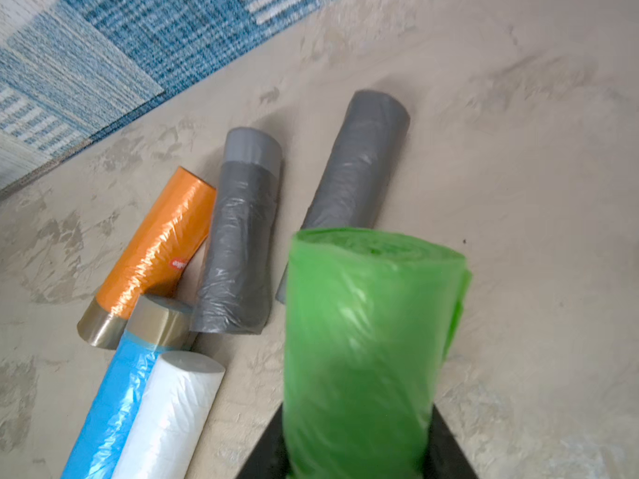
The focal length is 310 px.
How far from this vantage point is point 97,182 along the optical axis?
1.334ft

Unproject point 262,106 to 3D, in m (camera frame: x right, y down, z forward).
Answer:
(-0.054, -0.124, 0.323)

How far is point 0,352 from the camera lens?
1.291 ft

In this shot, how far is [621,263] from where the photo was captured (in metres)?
0.16

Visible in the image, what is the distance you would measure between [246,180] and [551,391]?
23.9 centimetres

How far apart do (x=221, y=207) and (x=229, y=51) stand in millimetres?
227

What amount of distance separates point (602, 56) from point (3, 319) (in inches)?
25.09

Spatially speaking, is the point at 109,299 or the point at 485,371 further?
the point at 109,299

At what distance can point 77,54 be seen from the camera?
14.42 inches

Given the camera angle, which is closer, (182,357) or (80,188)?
(182,357)

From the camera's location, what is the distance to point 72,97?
1.340 feet

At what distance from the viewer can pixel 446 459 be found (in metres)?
0.07

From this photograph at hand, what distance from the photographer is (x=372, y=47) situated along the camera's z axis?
28.5 centimetres

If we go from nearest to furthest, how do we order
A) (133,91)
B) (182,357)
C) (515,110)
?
(515,110) < (182,357) < (133,91)

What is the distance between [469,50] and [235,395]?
317 millimetres

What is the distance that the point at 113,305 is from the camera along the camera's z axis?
0.27 meters

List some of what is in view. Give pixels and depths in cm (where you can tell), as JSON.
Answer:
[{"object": "orange roll", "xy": [160, 242], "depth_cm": 27.7}, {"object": "mottled beige tabletop", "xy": [591, 160], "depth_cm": 18.4}, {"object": "plain grey roll", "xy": [358, 165], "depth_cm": 21.1}, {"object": "bright green plastic trash-bag roll", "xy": [362, 353]}, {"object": "white roll", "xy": [160, 441], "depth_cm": 22.3}, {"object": "blue roll", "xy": [106, 427], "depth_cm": 24.3}]

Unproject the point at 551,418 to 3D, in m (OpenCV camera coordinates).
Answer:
(0.130, 0.093, 0.160)
